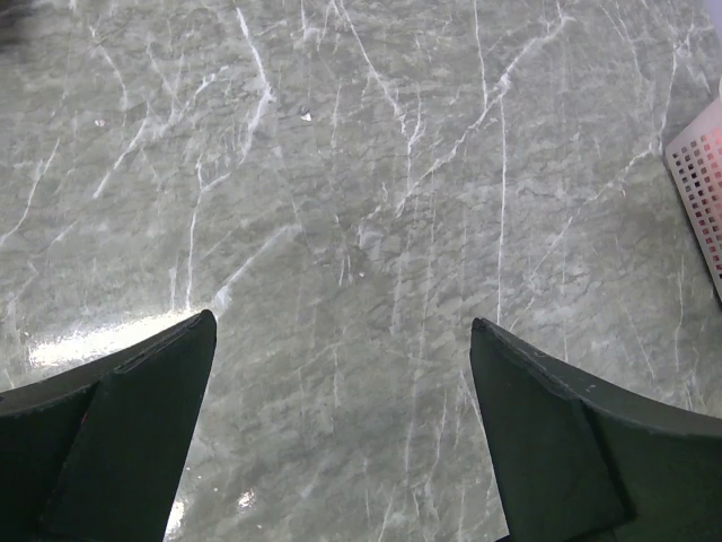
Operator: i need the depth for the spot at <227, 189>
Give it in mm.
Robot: 385 mm, roughly.
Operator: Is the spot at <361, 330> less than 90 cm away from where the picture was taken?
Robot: Yes
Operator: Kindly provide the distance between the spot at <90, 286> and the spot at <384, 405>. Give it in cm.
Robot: ~25.6 cm
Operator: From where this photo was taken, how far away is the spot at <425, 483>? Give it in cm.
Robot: The spot at <425, 483> sits about 37.6 cm away.
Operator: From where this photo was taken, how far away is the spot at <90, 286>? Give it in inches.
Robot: 13.4 in, roughly.
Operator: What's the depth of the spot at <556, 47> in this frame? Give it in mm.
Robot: It's about 521 mm away.
